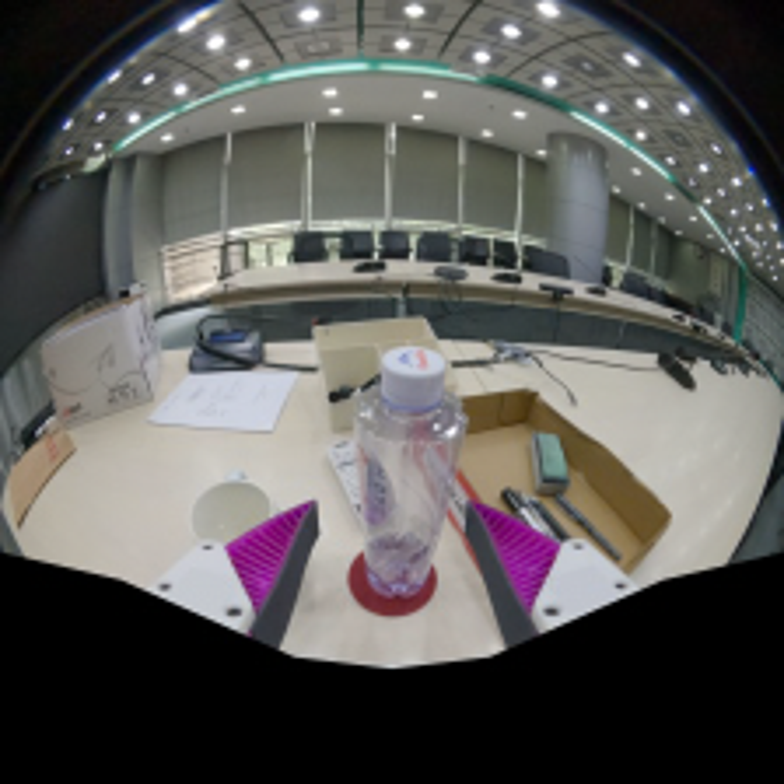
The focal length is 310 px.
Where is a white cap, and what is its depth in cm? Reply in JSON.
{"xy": [411, 376], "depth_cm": 13.9}
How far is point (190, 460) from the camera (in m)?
0.390
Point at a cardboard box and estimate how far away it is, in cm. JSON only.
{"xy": [495, 446], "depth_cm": 45.2}
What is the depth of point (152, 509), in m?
0.294
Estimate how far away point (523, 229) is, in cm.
517.0
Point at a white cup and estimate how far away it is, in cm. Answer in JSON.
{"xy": [236, 505], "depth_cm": 24.9}
